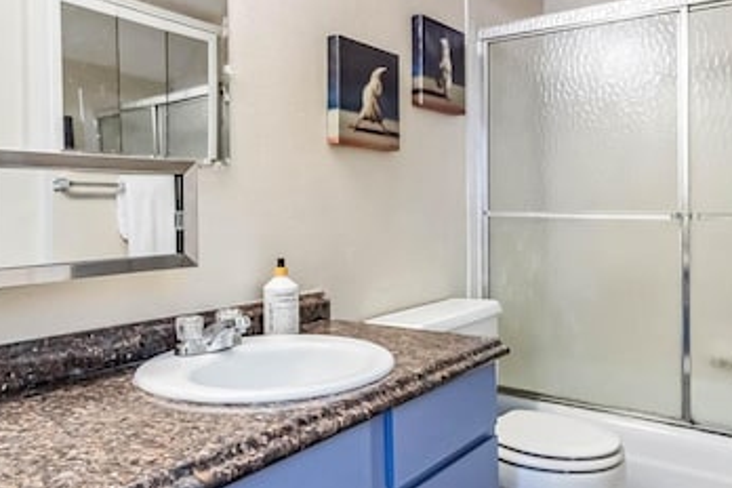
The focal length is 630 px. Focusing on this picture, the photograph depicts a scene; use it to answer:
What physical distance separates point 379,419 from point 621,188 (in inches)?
66.1

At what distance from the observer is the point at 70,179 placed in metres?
1.21

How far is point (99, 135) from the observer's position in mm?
1245

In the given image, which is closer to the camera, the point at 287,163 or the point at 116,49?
the point at 116,49

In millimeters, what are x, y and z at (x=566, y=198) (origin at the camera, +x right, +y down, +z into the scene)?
(806, -185, 2498)

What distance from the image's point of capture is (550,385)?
2575mm

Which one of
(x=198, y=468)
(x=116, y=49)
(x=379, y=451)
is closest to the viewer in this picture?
(x=198, y=468)

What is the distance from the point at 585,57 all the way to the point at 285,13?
1287 mm

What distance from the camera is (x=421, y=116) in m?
2.29

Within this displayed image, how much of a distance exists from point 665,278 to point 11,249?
2.11m

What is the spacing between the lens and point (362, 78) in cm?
192

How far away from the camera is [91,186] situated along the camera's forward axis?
4.07ft

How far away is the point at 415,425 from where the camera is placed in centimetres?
115

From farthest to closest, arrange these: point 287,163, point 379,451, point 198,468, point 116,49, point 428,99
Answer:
point 428,99 > point 287,163 > point 116,49 > point 379,451 > point 198,468

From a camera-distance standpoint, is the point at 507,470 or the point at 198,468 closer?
the point at 198,468

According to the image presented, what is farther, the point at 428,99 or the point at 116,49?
the point at 428,99

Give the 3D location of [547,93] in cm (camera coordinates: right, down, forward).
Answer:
(74, -62, 252)

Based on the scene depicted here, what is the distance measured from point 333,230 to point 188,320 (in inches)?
25.3

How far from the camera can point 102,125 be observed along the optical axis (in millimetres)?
1248

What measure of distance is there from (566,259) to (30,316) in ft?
6.44

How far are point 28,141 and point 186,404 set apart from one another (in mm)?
548

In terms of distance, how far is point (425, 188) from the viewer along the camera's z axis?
233 cm

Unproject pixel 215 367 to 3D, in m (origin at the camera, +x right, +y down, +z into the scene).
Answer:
(-0.30, 0.24, 1.29)
